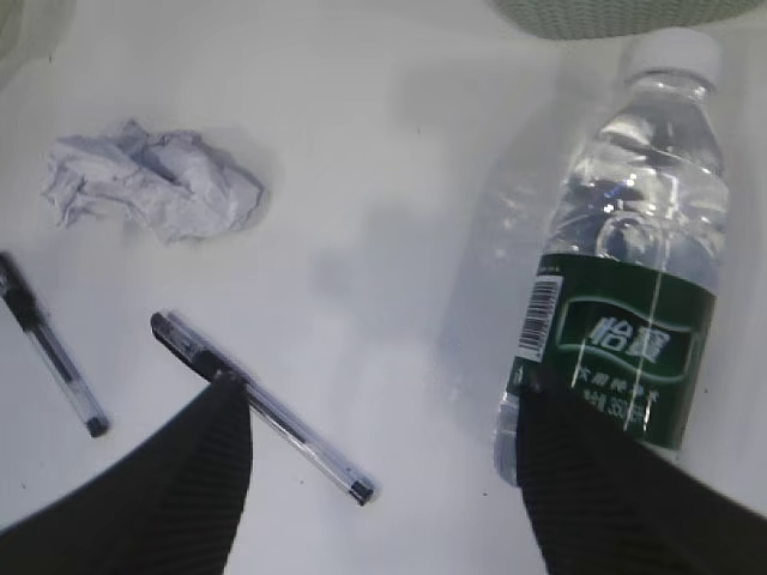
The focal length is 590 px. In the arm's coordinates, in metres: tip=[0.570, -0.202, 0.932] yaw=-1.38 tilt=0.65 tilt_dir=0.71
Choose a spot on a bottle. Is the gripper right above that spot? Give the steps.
Bottle: at (621, 304)
Going straight down, the gripper lands at: (493, 363)
Error right in the image: about 0.052 m
Error up in the image: about 0.022 m
Image right, in the arm's axes = (cos(yaw), sin(yaw)) = (cos(-1.38), sin(-1.38)) = (0.190, -0.982)
Image up, in the arm's axes = (-sin(yaw), cos(yaw)) = (0.982, 0.190)
Move = error right * image right + error up * image up = 0.052 * (0.190, -0.982) + 0.022 * (0.982, 0.190) = (0.031, -0.047) m
Goal = tip + move = (0.570, -0.202) + (0.031, -0.047) = (0.601, -0.249) m
Length of the move = sqrt(0.031^2 + (-0.047)^2) = 0.056 m
Lined up (within 0.02 m)? 0.056 >= 0.02, so no
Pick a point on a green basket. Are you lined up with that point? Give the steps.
Green basket: at (581, 24)
Going straight down, the gripper lands at: (493, 363)
Error right in the image: about 0.044 m
Error up in the image: about 0.149 m
Image right, in the arm's axes = (cos(yaw), sin(yaw)) = (cos(-1.38), sin(-1.38)) = (0.190, -0.982)
Image up, in the arm's axes = (-sin(yaw), cos(yaw)) = (0.982, 0.190)
Move = error right * image right + error up * image up = 0.044 * (0.190, -0.982) + 0.149 * (0.982, 0.190) = (0.155, -0.015) m
Goal = tip + move = (0.570, -0.202) + (0.155, -0.015) = (0.725, -0.217) m
Length of the move = sqrt(0.155^2 + (-0.015)^2) = 0.156 m
Lined up (within 0.02 m)? 0.156 >= 0.02, so no
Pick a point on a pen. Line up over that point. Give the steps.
Pen: at (171, 332)
Going straight down, the gripper lands at: (493, 363)
Error right in the image: about -0.170 m
Error up in the image: about 0.017 m
Image right, in the arm's axes = (cos(yaw), sin(yaw)) = (cos(-1.38), sin(-1.38)) = (0.190, -0.982)
Image up, in the arm's axes = (-sin(yaw), cos(yaw)) = (0.982, 0.190)
Move = error right * image right + error up * image up = -0.170 * (0.190, -0.982) + 0.017 * (0.982, 0.190) = (-0.016, 0.170) m
Goal = tip + move = (0.570, -0.202) + (-0.016, 0.170) = (0.554, -0.032) m
Length of the move = sqrt((-0.016)^2 + 0.170^2) = 0.171 m
Lined up before the move (within 0.02 m)? 0.171 >= 0.02, so no
